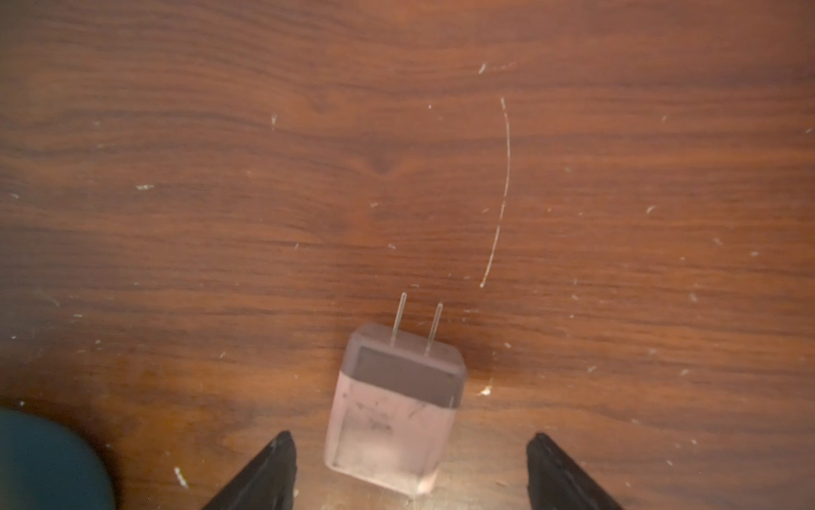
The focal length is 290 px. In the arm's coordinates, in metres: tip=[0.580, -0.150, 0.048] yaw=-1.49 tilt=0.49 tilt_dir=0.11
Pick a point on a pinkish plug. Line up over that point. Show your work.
Pinkish plug: pixel (394, 405)
Going straight down, the gripper lands at: (407, 427)
Offset right in the picture ~ -0.004 m
Offset up in the picture ~ 0.008 m
Picture right, in the arm's axes = (cos(yaw), sin(yaw)) = (cos(-1.49), sin(-1.49)) = (0.081, -0.997)
Picture up, in the arm's axes = (-sin(yaw), cos(yaw)) = (0.997, 0.081)
Move = offset right * picture right + offset up * picture up = -0.004 * (0.081, -0.997) + 0.008 * (0.997, 0.081) = (0.008, 0.005) m
Goal = tip + move = (0.580, -0.150) + (0.008, 0.005) = (0.588, -0.145) m
Distance to move = sqrt(0.008**2 + 0.005**2) = 0.009 m
Lined up before the move (within 0.02 m)? 0.009 < 0.02, so yes
